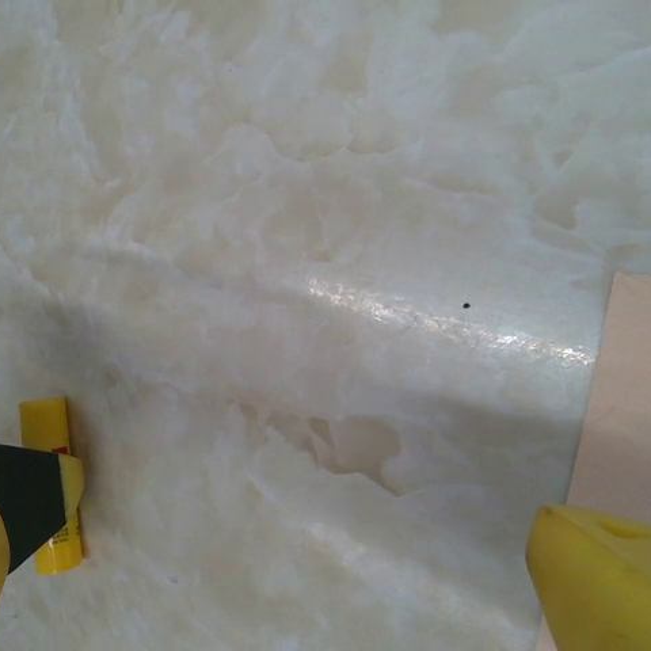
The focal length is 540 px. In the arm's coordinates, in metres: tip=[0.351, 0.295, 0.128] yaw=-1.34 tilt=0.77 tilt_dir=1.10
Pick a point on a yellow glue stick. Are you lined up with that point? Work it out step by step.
Yellow glue stick: pixel (42, 417)
Where the gripper would land if it went straight down: (463, 437)
Gap right in the picture ≈ -0.224 m
Gap up in the picture ≈ -0.009 m, after correcting for the viewing angle (in raw pixels, the point is above the landing spot)
Picture right, in the arm's axes = (cos(yaw), sin(yaw)) = (cos(-1.34), sin(-1.34)) = (0.229, -0.973)
Picture up, in the arm's axes = (-sin(yaw), cos(yaw)) = (0.973, 0.229)
Move = gap right × picture right + gap up × picture up = -0.224 × (0.229, -0.973) + (-0.009) × (0.973, 0.229) = (-0.060, 0.216) m
Target = tip + move = (0.351, 0.295) + (-0.060, 0.216) = (0.291, 0.511) m
Distance to move = √((-0.060)² + 0.216²) = 0.224 m
Lined up (within 0.02 m)? 0.224 ≥ 0.02, so no
